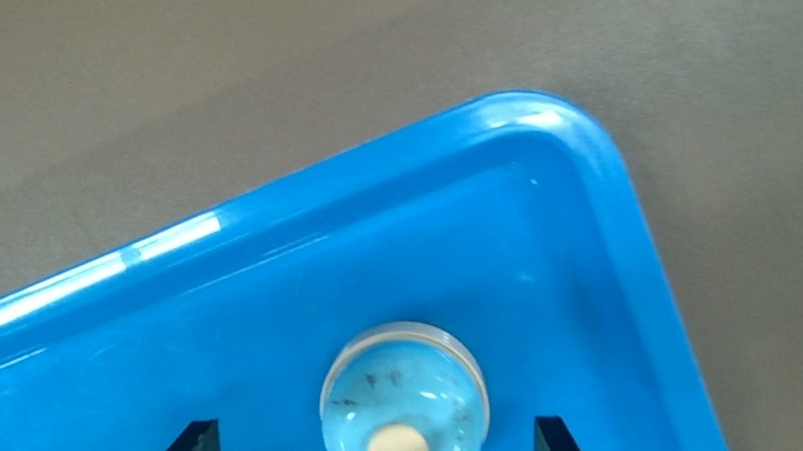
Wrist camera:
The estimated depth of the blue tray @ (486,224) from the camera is 21 cm.
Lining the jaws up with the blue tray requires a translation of 4 cm to the right and 6 cm up.
